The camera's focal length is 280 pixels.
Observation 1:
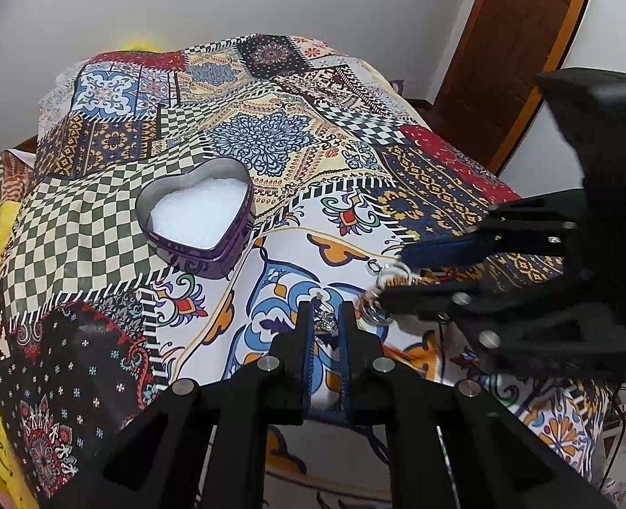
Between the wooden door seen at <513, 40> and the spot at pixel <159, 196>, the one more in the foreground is the spot at pixel <159, 196>.
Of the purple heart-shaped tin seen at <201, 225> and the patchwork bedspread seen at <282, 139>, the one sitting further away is the patchwork bedspread.
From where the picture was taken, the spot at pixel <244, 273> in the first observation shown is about 190mm away.
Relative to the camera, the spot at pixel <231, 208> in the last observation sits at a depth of 204mm.
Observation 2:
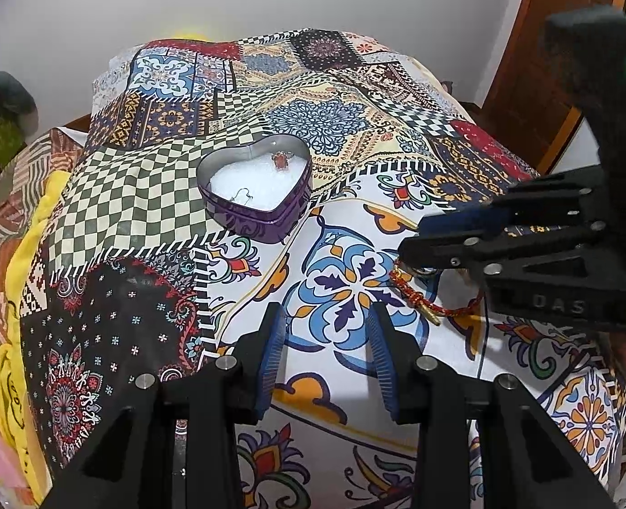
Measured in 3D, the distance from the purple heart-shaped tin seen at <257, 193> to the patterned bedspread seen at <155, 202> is 110mm.
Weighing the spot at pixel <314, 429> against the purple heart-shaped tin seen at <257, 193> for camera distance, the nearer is the spot at pixel <314, 429>.
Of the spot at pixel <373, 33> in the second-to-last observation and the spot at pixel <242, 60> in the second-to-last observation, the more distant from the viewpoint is the spot at pixel <373, 33> in the second-to-last observation.
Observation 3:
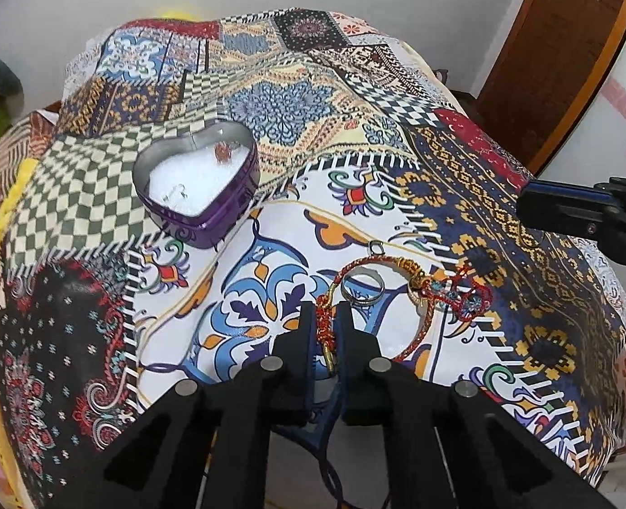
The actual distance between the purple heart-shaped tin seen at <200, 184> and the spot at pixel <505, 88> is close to 2130mm.
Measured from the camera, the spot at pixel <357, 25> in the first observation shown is 1171mm away.
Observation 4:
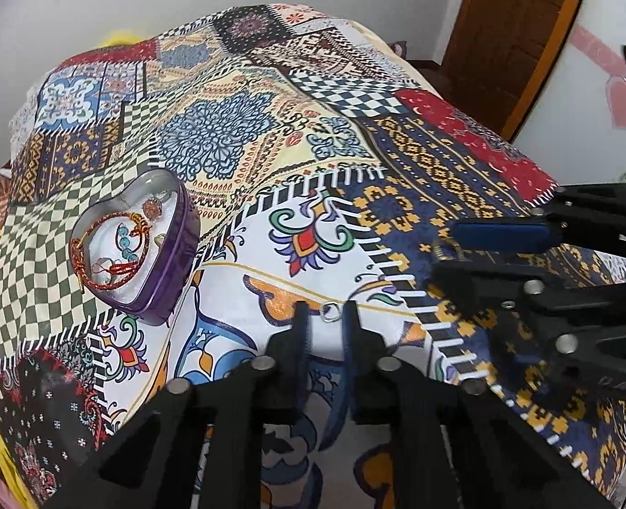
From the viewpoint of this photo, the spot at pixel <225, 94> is 260mm away.
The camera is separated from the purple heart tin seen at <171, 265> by 147mm.
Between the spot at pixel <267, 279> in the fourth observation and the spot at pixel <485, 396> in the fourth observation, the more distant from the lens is the spot at pixel <267, 279> in the fourth observation.
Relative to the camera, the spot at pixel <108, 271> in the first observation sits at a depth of 188mm.
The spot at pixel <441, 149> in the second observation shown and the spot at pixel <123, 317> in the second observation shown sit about 351mm from each other.
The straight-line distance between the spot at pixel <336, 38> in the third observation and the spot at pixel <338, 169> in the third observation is 525mm.
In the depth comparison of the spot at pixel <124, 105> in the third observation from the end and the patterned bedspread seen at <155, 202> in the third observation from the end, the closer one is the patterned bedspread seen at <155, 202> in the third observation from the end.
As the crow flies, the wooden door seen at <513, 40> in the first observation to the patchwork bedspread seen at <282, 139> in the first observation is 1936mm.
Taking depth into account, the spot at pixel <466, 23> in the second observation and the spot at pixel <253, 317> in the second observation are 2062mm apart.
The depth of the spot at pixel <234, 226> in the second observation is 213mm.
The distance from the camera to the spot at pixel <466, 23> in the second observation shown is 1114mm.
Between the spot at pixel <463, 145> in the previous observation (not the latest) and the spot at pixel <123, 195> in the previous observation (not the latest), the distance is 356mm.
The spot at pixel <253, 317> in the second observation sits 164mm from the camera.
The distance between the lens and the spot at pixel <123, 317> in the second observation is 161mm.
